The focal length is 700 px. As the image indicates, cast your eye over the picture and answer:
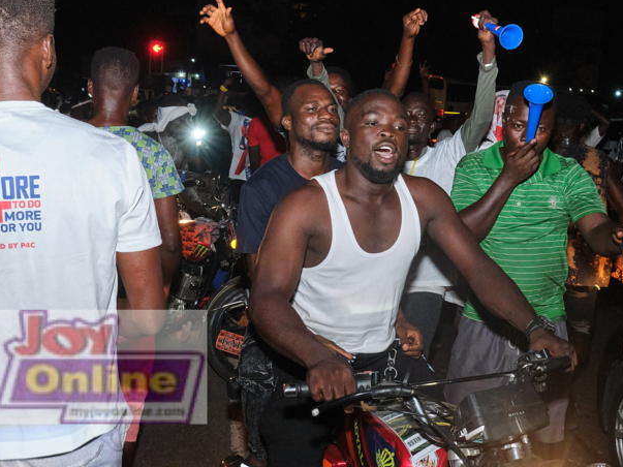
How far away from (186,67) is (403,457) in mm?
32707

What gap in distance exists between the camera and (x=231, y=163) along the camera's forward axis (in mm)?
9278

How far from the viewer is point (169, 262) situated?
4487 millimetres

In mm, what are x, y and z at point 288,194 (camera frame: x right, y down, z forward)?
(-89, -155, 2784)

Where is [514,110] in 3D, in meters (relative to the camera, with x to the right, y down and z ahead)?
(1.10, -0.67, 3.71)

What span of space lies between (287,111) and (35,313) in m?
2.47

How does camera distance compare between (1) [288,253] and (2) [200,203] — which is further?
(2) [200,203]

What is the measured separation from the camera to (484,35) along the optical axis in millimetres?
4259

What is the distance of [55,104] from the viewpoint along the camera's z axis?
13518 mm

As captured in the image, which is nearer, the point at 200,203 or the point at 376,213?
the point at 376,213

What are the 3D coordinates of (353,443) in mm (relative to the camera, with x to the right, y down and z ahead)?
(157, 768, 2611)

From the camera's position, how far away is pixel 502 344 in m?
3.72

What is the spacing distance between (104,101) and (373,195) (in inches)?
109

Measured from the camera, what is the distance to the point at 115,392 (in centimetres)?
222

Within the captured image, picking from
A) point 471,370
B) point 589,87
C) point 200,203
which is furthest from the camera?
point 589,87

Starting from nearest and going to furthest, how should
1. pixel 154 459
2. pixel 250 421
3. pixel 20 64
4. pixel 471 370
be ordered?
pixel 20 64 → pixel 250 421 → pixel 471 370 → pixel 154 459

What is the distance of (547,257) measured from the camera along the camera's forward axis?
144 inches

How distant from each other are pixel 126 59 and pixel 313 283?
2.91 m

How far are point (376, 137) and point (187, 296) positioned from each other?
405cm

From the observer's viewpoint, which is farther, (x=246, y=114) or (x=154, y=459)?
(x=246, y=114)

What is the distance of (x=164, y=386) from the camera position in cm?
606

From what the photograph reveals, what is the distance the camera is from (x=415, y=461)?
222cm

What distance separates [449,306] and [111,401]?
4080mm
